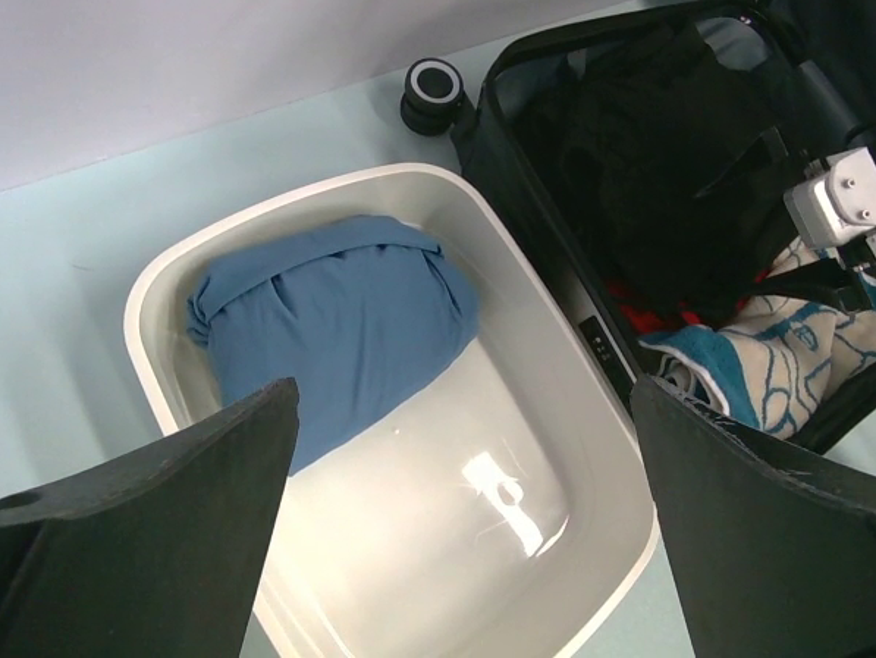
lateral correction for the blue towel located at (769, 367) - Right
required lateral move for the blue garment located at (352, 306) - Left
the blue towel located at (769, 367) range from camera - 45.4 centimeters
